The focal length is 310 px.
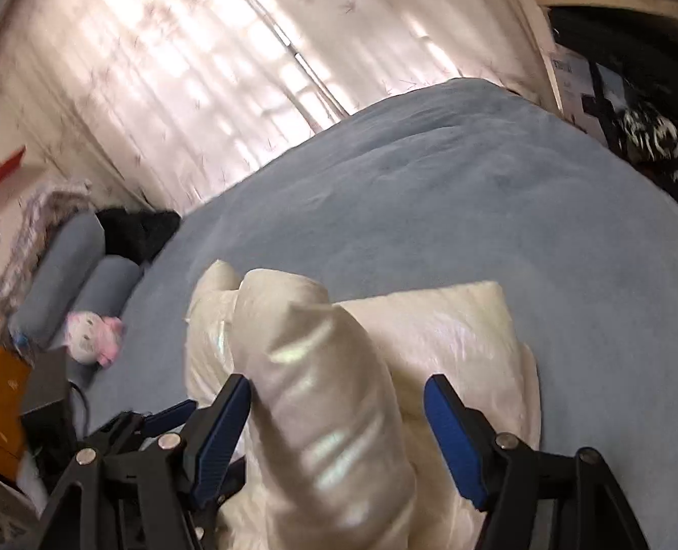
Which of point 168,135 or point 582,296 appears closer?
point 582,296

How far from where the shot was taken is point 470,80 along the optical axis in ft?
2.580

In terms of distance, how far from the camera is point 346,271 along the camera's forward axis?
45.5 cm

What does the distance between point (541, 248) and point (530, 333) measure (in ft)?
0.380

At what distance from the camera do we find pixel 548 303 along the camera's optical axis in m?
0.256

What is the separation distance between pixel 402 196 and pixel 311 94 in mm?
817

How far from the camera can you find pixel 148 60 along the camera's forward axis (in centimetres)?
89.4

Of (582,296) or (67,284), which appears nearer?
(582,296)

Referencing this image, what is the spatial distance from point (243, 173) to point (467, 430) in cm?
138.9

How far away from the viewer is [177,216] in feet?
4.090

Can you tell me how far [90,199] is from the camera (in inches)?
37.25

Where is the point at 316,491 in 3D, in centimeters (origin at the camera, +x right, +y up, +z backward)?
(-0.9, -8.4, -10.0)

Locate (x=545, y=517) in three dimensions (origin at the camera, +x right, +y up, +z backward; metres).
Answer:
(0.149, -0.169, -0.133)

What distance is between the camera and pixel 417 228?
0.440 metres

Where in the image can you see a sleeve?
[315, 404]

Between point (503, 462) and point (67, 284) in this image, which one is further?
point (67, 284)

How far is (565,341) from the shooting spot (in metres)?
0.221

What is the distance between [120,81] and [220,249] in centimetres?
104.1
